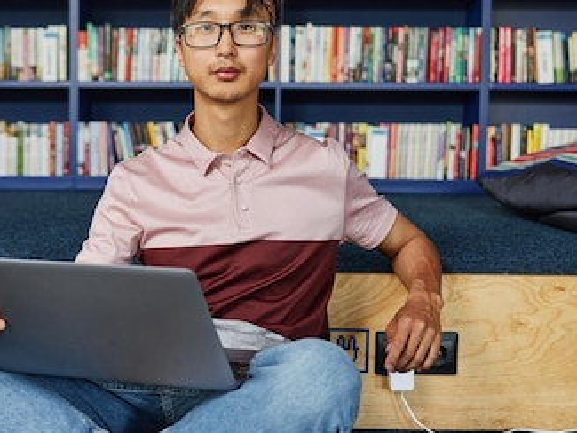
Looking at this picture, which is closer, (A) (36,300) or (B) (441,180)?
(A) (36,300)

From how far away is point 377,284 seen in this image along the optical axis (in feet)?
5.99

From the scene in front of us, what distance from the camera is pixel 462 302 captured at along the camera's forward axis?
6.00ft

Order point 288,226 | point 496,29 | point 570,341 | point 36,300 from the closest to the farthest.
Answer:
1. point 36,300
2. point 288,226
3. point 570,341
4. point 496,29

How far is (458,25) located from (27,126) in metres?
1.68

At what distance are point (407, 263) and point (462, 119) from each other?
2560 millimetres

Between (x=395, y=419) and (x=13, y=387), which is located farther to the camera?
(x=395, y=419)

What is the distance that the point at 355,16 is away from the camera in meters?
4.03

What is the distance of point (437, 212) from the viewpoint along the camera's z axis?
287cm

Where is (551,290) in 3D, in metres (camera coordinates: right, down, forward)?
(0.45, 0.13, 1.82)

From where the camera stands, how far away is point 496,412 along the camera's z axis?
1852 mm

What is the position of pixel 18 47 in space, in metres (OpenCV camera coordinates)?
(-0.98, -0.62, 3.75)

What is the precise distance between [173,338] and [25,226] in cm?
127

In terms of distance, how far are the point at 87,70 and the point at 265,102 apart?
679 millimetres

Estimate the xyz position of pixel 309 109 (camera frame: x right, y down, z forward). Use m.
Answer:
(0.08, -0.42, 4.08)

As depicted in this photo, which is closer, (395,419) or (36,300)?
(36,300)

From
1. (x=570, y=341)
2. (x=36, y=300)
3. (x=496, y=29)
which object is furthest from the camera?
(x=496, y=29)

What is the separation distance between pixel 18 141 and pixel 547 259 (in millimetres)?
2433

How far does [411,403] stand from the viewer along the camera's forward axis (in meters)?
1.85

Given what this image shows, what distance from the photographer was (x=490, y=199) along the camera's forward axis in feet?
11.1

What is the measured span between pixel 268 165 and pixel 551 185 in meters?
1.06

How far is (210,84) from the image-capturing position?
147cm

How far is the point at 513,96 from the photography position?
4116mm
